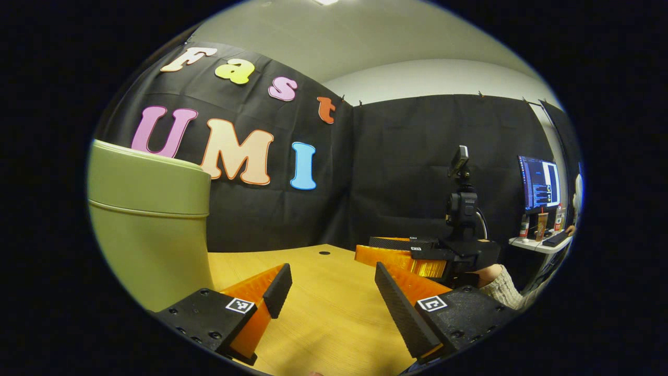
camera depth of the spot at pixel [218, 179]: 55.2 centimetres
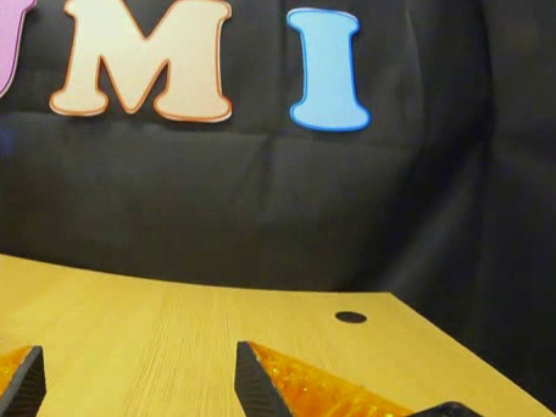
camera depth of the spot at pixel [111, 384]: 33.0 centimetres
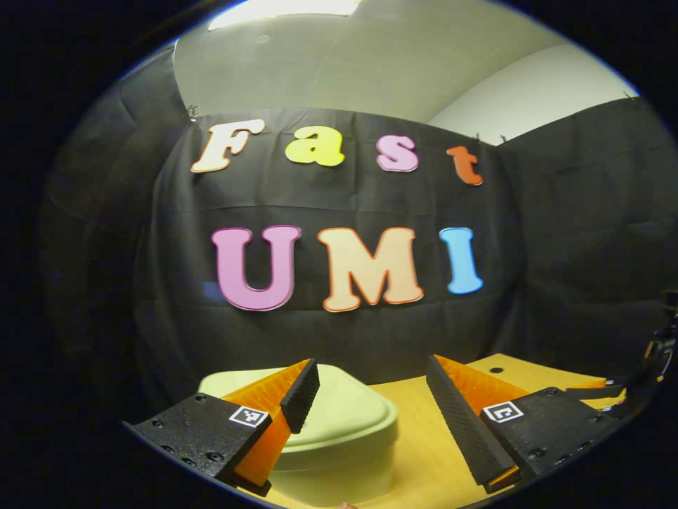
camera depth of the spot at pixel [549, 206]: 66.1 centimetres
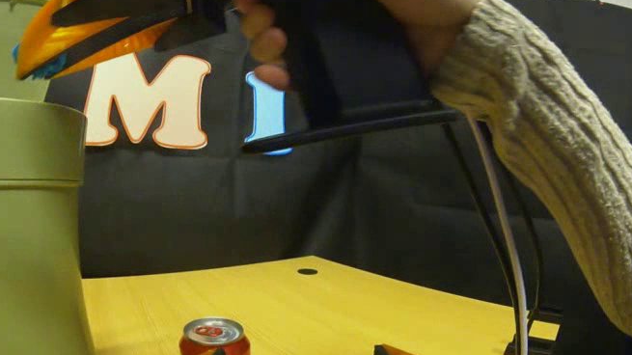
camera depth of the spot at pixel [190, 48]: 70.4 centimetres
